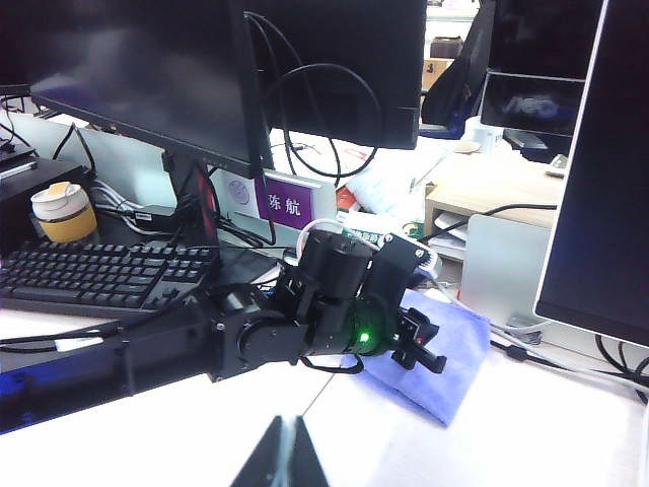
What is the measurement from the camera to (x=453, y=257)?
0.673 m

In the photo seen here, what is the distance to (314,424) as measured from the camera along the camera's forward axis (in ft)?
1.682

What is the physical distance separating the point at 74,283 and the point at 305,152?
445 mm

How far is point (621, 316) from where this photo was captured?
36.0cm

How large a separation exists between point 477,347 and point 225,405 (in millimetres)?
313

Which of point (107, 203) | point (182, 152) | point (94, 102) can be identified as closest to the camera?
point (182, 152)

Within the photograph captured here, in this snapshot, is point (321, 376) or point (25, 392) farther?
point (321, 376)

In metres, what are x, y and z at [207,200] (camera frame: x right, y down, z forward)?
(-0.183, -0.062, 0.687)

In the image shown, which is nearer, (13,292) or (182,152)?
(182,152)

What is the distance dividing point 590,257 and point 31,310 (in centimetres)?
74.0

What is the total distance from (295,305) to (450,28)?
403.1cm

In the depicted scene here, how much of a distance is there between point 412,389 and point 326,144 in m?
0.497

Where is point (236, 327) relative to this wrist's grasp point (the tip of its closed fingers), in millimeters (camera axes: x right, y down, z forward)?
(-64, 29, 265)

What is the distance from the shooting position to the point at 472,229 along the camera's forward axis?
1.897 feet

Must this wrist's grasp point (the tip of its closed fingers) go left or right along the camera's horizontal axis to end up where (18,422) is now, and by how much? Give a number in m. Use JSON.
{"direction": "left", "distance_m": 0.193}

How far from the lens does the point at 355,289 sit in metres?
0.413

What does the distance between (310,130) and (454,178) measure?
0.819ft

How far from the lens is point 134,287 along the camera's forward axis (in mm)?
670

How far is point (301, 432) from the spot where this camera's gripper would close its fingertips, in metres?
0.437

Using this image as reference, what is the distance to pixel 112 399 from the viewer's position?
332 millimetres

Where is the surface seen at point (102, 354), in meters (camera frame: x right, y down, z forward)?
(-0.157, 0.078, 0.320)

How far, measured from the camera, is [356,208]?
781 mm

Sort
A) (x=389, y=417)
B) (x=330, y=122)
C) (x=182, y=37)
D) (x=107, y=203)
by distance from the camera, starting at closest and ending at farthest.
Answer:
(x=182, y=37)
(x=389, y=417)
(x=330, y=122)
(x=107, y=203)

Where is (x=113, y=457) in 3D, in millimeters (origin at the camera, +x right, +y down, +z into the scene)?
(-229, 227, 489)

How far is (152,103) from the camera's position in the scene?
21.73 inches

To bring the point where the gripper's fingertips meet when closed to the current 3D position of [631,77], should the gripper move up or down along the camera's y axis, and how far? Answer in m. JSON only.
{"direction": "up", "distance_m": 0.140}
